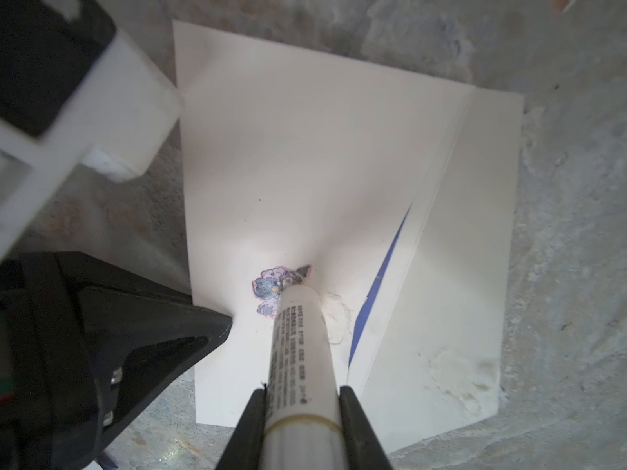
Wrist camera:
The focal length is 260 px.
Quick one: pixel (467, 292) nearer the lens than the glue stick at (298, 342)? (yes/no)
No.
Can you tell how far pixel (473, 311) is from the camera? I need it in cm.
About 14.6 centimeters.
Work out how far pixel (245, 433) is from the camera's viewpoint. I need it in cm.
Approximately 6.5 centimeters.
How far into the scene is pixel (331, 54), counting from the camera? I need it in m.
The depth is 0.106 meters.
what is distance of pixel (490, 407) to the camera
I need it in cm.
That's 17.1 centimeters.
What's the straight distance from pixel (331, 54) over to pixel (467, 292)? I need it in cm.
It's about 12.4 centimeters.
